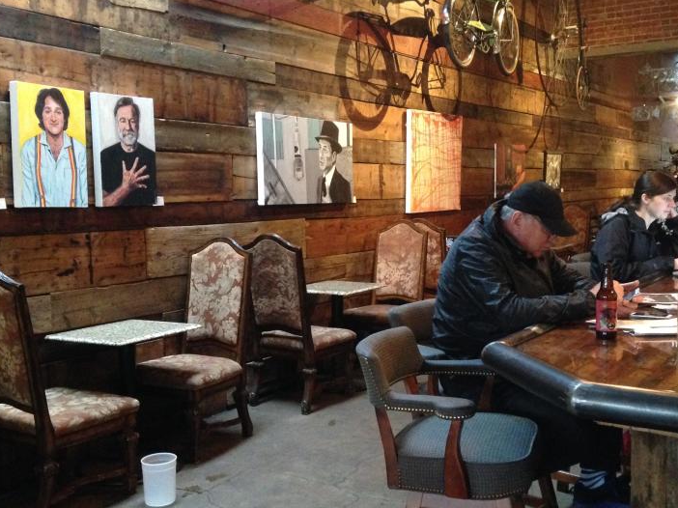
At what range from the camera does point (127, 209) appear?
4101mm

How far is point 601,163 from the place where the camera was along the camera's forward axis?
10537 mm

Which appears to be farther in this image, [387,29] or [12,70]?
[387,29]

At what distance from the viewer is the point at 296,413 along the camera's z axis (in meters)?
4.66

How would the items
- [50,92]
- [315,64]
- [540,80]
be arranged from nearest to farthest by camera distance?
[50,92], [315,64], [540,80]

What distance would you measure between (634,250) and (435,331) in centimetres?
196

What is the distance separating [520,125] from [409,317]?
19.2ft

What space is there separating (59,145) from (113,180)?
0.36 m

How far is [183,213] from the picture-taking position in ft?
14.6

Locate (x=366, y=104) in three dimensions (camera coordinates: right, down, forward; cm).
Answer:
(22, -119, 596)

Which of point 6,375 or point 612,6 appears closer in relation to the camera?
point 6,375

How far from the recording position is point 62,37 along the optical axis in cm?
371

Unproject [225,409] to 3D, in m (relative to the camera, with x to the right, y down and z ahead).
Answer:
(-0.73, 0.99, 4.76)

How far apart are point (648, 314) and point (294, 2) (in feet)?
11.2

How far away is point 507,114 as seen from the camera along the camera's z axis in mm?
8009

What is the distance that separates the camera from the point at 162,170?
4276 millimetres

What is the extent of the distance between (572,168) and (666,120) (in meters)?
4.91

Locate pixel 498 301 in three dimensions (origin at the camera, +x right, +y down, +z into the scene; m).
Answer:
(0.58, 0.18, 2.72)

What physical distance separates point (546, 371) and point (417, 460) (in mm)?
448

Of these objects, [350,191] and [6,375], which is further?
[350,191]

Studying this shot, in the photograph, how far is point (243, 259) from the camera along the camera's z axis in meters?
4.24

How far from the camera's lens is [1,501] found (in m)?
3.39

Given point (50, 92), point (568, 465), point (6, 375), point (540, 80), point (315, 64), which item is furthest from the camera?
point (540, 80)
